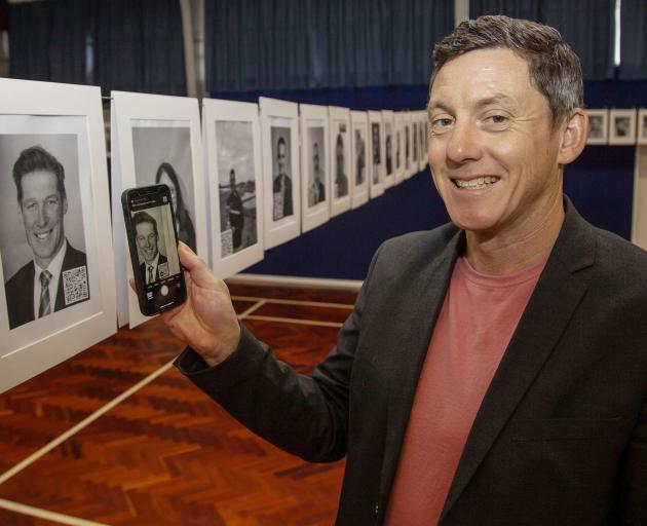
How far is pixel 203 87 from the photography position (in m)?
9.26

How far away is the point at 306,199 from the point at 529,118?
2.11m

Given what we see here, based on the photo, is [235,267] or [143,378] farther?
[143,378]

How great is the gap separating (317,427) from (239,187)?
3.62ft

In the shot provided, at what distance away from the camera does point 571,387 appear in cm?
115

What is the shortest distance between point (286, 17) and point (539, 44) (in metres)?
8.10

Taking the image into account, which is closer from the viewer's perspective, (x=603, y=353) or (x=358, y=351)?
(x=603, y=353)

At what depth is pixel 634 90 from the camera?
788 cm

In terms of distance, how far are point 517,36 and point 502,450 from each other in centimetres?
75

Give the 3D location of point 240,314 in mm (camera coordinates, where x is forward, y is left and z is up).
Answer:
(7883, 1016, -638)

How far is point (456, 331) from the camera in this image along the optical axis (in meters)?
1.32

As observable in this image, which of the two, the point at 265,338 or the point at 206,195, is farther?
the point at 265,338

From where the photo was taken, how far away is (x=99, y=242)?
1.50 m

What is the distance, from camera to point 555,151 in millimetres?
1247

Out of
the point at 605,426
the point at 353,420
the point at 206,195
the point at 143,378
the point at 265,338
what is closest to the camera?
the point at 605,426

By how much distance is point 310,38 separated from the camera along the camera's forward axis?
8.61 m

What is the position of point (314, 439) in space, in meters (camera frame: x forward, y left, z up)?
(1.47, 0.02, -0.40)

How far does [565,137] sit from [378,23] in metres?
7.66

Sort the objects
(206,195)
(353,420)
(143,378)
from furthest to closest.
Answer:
(143,378) → (206,195) → (353,420)

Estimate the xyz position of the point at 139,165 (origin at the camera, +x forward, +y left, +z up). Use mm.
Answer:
(1619, 465, 245)

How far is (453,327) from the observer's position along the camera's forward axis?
1.33 meters

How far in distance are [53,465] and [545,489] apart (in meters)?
3.68

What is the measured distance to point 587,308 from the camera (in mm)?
1178
